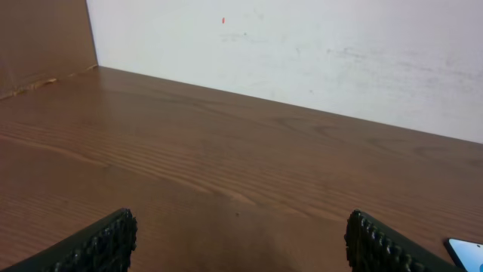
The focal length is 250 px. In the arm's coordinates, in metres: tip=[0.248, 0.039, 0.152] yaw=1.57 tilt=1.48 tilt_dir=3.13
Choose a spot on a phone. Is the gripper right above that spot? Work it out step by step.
Phone: at (465, 250)
Spot straight below the gripper: below the image
Error right in the image ≈ 0.287 m
Error up in the image ≈ 0.114 m
Image right, in the arm's axes = (cos(yaw), sin(yaw)) = (cos(1.57), sin(1.57)) = (0.001, 1.000)
Image up, in the arm's axes = (-sin(yaw), cos(yaw)) = (-1.000, 0.001)
Move = error right × image right + error up × image up = 0.287 × (0.001, 1.000) + 0.114 × (-1.000, 0.001) = (-0.114, 0.287) m
Goal = tip + move = (0.248, 0.039) + (-0.114, 0.287) = (0.134, 0.326) m
Distance to move = √((-0.114)² + 0.287²) = 0.309 m
Lined up (within 0.02 m)? 0.309 ≥ 0.02, so no
